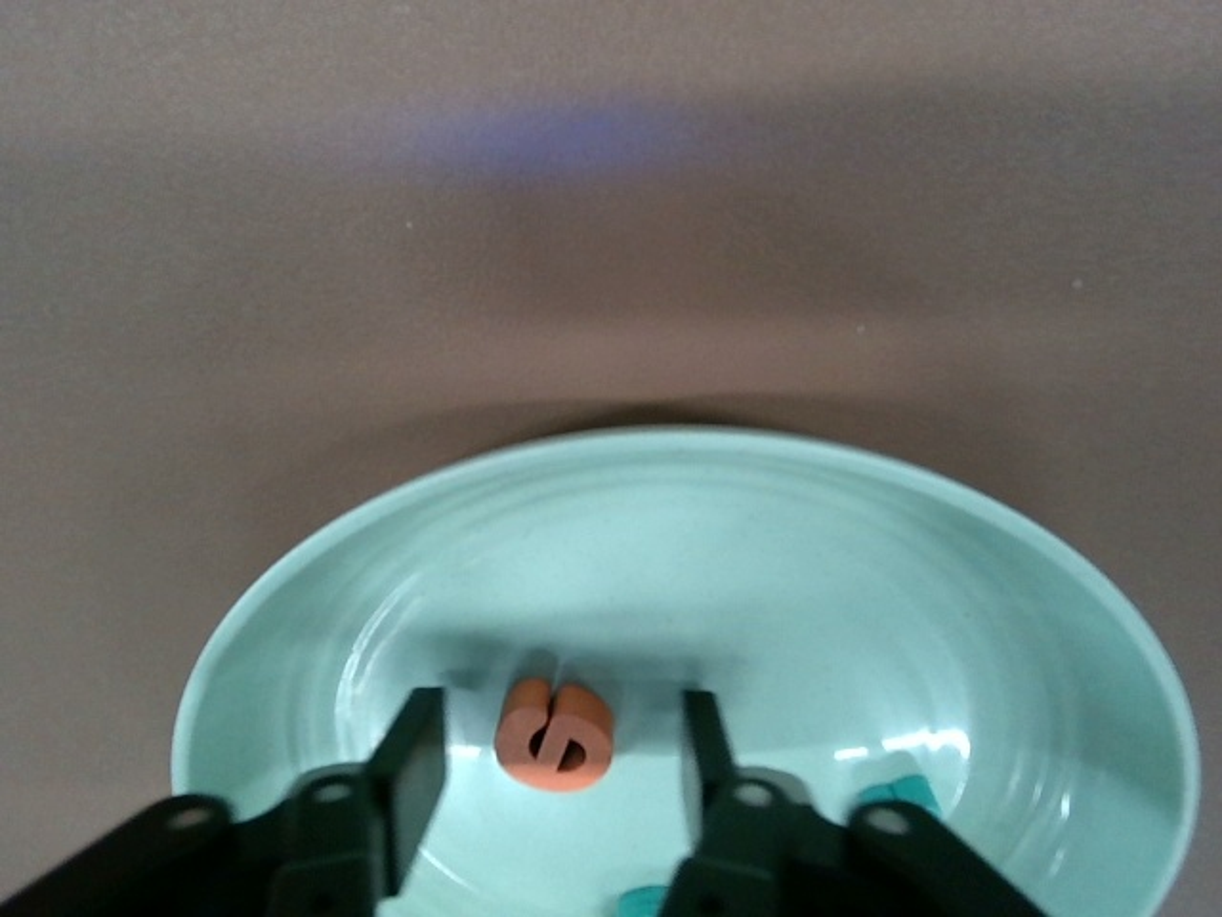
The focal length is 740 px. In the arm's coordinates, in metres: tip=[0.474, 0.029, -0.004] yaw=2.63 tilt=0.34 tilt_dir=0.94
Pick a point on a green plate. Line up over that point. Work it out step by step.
Green plate: at (802, 574)
Where the gripper would land: (567, 730)
Error right in the picture ≈ 0.046 m
Error up in the picture ≈ 0.044 m
Picture right, in the arm's axes = (cos(yaw), sin(yaw)) = (cos(2.63), sin(2.63)) = (-0.872, 0.490)
Picture up, in the arm's axes = (-sin(yaw), cos(yaw)) = (-0.490, -0.872)
Move = error right · picture right + error up · picture up = 0.046 · (-0.872, 0.490) + 0.044 · (-0.490, -0.872) = (-0.062, -0.016) m
Goal = tip + move = (0.474, 0.029) + (-0.062, -0.016) = (0.412, 0.013) m
Distance to move = √((-0.062)² + (-0.016)²) = 0.064 m
Lined up already (within 0.02 m)? 0.064 ≥ 0.02, so no
